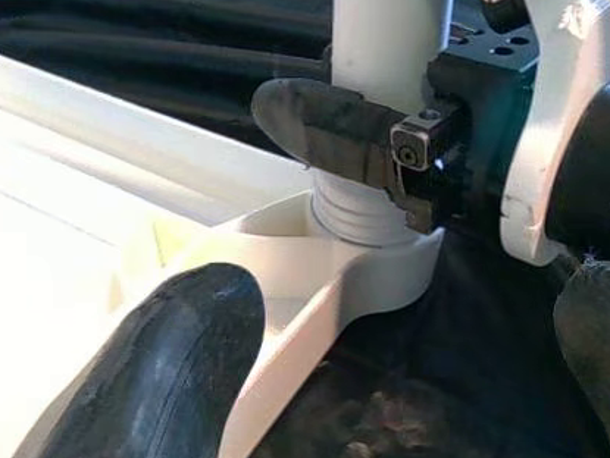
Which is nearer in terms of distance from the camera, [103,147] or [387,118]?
[387,118]

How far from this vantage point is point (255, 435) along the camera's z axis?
18.3cm

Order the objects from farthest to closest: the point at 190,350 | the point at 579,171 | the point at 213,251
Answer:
the point at 213,251
the point at 579,171
the point at 190,350

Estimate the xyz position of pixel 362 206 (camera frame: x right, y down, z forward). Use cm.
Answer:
(2.0, -0.8, 20.4)

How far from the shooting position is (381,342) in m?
0.223

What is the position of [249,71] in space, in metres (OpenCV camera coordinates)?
(-0.031, -0.091, 0.353)

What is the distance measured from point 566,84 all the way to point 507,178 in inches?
1.07

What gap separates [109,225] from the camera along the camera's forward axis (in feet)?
0.793

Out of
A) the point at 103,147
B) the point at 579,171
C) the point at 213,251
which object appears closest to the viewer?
the point at 579,171

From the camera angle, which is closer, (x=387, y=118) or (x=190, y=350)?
(x=190, y=350)

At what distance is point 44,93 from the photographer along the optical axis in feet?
0.929

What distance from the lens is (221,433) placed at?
0.272 ft

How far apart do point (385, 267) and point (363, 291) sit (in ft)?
0.043

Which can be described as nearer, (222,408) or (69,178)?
(222,408)

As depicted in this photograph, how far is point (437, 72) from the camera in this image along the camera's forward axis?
6.34 inches

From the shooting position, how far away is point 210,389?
7.7cm

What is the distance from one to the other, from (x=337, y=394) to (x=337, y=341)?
23 mm

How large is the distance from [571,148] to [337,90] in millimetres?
76

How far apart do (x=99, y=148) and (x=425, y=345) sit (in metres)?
0.170

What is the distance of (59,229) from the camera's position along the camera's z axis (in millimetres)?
251

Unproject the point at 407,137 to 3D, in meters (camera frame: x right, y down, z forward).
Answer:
(0.027, -0.024, 0.152)

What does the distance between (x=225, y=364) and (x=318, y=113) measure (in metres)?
0.115

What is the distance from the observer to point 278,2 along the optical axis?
44.2 cm
